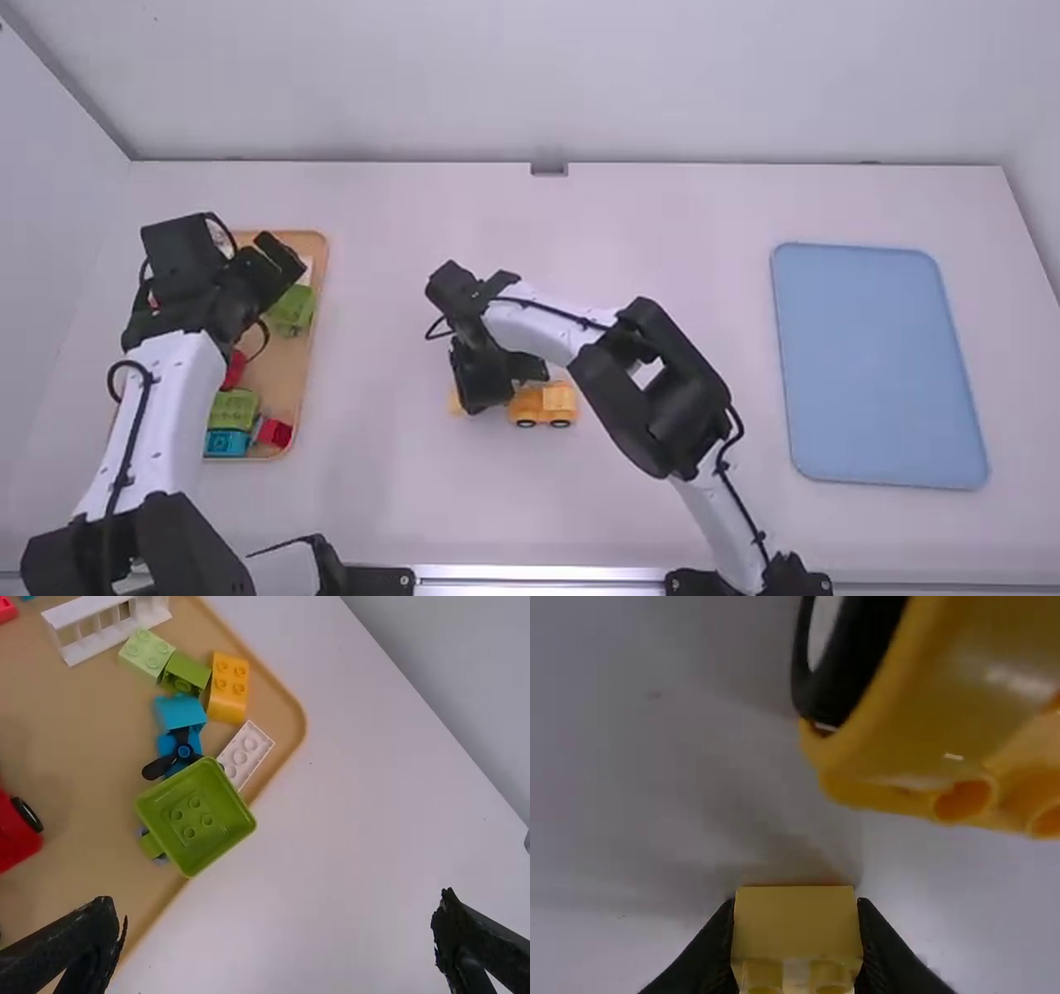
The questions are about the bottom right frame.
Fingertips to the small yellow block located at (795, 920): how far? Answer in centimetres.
1.5 cm
